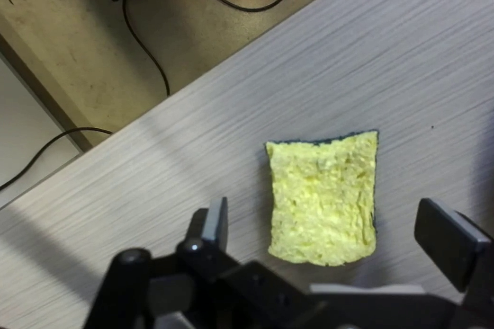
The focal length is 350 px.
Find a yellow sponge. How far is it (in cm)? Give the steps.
Pixel: (323, 190)
Endpoints: (273, 200), (373, 198)
Size in the image = sqrt((373 - 273)^2 + (200 - 198)^2) = 100 px
True size: about 4.6 cm
Distance = focal length * true size / size in the image = 350 * 4.6 / 100 = 16.1 cm
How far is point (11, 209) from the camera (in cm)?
20.3
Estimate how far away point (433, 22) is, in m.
0.15
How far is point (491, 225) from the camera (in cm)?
18.6
